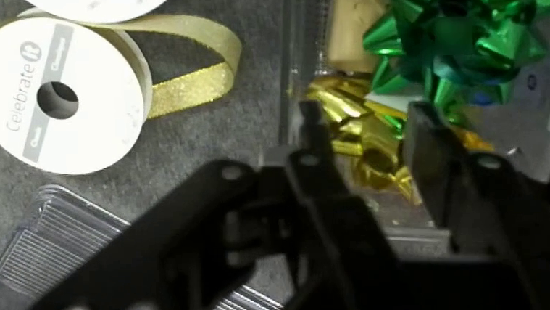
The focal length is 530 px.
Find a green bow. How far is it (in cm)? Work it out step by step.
Location: (453, 39)
Edge pixels: (367, 31), (538, 31)
Size in the image = 538 − 367 = 171 px
Actual size ≈ 5.5 cm
Depth = focal length × actual size ÷ size in the image = 530 × 5.5 ÷ 171 = 17.0 cm
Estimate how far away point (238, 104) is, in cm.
27.1
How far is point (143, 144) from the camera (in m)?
0.28
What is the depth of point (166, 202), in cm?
10.8
